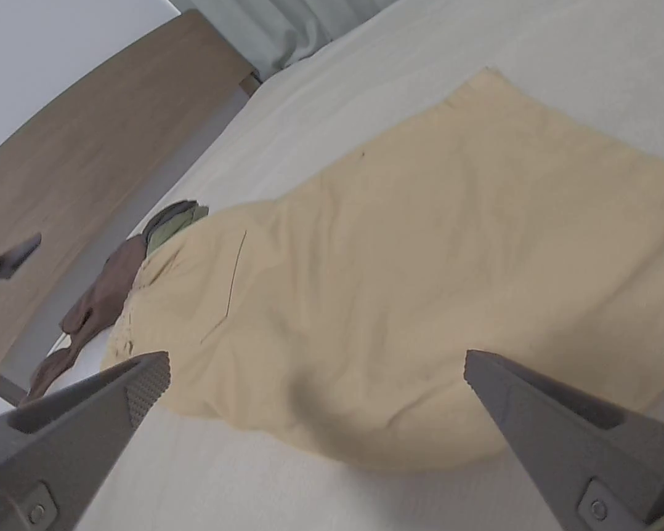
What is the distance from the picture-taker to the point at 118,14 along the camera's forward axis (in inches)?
32.25

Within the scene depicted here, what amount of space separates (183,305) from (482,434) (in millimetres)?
240

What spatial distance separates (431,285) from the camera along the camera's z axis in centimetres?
15.2

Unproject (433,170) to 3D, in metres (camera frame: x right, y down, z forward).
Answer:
(0.071, -0.064, 0.211)

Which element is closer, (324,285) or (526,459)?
(526,459)

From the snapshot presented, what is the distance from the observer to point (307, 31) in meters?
0.988

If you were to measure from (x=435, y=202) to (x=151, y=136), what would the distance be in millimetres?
1054

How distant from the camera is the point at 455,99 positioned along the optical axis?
0.237 m

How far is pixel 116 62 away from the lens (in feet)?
2.639

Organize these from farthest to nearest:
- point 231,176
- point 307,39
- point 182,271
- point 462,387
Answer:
point 307,39 > point 231,176 > point 182,271 > point 462,387

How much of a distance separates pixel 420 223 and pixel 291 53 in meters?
1.208

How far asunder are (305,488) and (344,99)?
472mm

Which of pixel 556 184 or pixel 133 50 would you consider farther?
pixel 133 50

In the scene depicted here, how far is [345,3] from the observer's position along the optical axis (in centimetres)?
86.5

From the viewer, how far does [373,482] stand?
131 mm

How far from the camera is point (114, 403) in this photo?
0.222ft

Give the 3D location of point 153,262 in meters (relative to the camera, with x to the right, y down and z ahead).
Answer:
(-0.226, 0.003, 0.374)

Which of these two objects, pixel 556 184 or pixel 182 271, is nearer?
pixel 556 184

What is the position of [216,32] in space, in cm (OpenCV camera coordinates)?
(-48.8, -95.4, 105.4)

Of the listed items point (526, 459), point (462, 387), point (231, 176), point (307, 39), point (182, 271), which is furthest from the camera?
point (307, 39)

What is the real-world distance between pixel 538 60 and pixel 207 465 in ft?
1.317

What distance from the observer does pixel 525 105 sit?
18.8cm

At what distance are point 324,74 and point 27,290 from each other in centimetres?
97.3
